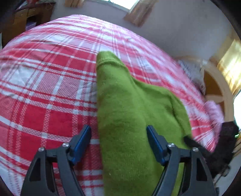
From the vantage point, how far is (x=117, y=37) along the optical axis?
16.70 inches

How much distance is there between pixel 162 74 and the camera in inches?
14.90

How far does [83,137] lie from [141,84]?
0.155 m

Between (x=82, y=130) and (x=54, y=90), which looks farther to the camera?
(x=54, y=90)

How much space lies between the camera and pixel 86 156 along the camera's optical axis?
0.090 m

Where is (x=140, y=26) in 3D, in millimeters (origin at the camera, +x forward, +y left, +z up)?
(1376, -479, 1568)

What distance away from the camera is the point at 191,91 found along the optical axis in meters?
0.576

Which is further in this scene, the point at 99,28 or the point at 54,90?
the point at 99,28

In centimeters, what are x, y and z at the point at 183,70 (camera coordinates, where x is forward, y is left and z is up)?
(106.8, -98.7, 47.8)

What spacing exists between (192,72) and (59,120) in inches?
61.75

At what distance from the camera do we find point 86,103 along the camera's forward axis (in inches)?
5.21

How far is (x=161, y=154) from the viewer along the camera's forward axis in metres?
0.068

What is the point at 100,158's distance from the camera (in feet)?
0.315

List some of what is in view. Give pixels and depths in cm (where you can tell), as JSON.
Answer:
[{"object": "folded green knit sweater", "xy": [127, 113], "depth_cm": 10.6}, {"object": "wooden headboard", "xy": [216, 84]}]

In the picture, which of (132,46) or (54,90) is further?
(132,46)

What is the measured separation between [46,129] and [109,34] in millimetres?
517

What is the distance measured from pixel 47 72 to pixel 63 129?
10.8cm

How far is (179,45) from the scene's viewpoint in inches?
63.83
